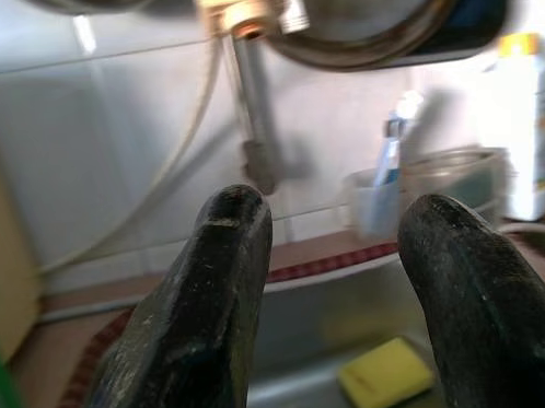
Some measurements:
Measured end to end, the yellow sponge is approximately 4 inches.
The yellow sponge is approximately 3 inches in width.
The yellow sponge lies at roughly 21 inches from the camera.
